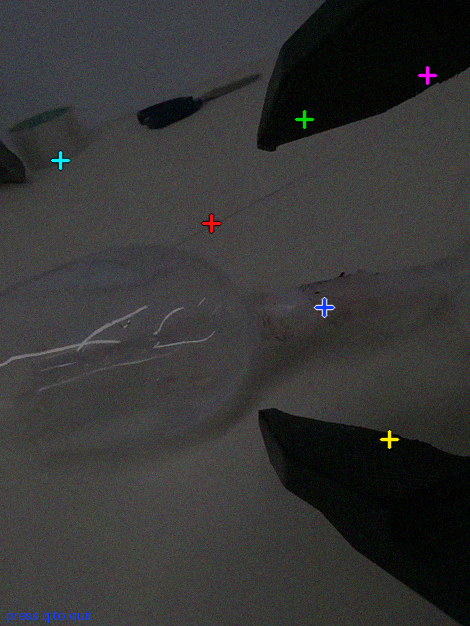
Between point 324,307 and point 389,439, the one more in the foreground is point 389,439.
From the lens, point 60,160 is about 59 cm away.
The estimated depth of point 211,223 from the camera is 28 cm.
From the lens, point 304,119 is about 9 cm away.
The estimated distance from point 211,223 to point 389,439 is 23 cm.
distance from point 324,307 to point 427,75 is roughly 8 cm
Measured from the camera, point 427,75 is 7 cm away.
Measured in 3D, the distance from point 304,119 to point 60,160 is 61 cm.
